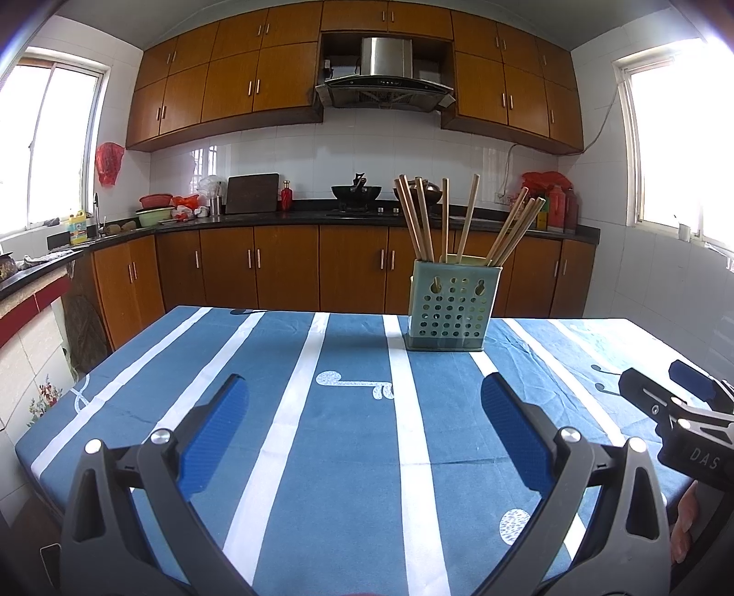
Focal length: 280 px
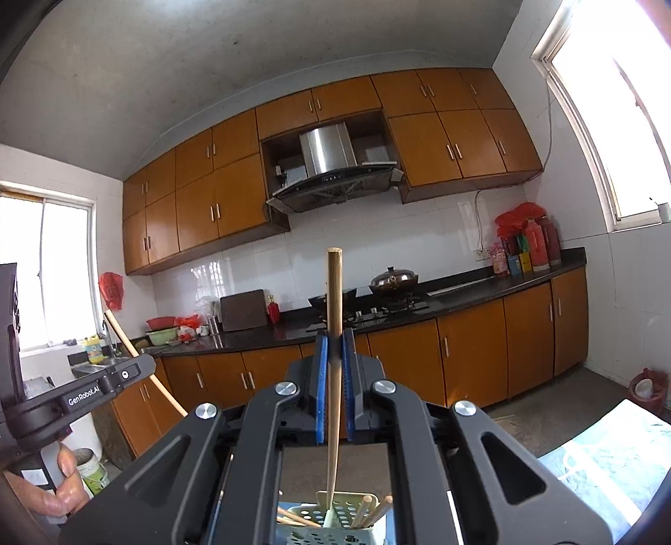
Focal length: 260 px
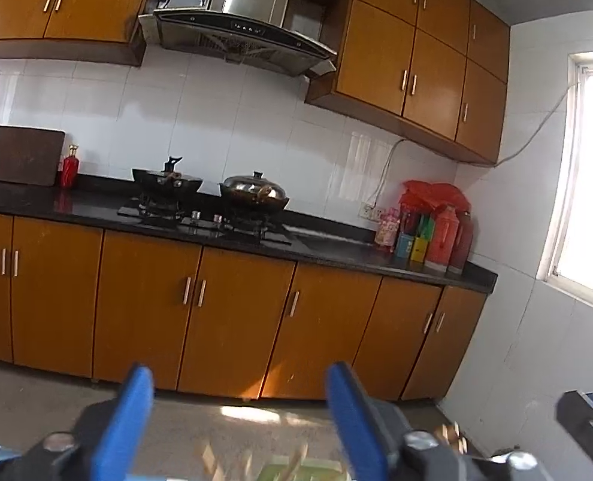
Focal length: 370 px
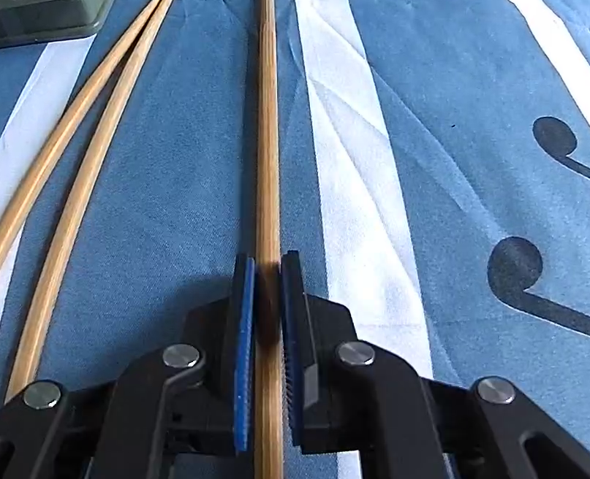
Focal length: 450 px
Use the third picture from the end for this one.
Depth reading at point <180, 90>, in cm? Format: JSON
{"result_cm": 140}
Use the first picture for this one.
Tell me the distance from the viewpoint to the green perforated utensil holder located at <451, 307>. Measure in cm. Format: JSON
{"result_cm": 41}
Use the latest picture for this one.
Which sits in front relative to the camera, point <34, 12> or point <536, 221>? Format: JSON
{"result": "point <536, 221>"}
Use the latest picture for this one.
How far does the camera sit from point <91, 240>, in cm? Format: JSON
{"result_cm": 14}
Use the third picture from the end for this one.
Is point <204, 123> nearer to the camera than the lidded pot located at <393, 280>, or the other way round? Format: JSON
{"result": "lidded pot located at <393, 280>"}
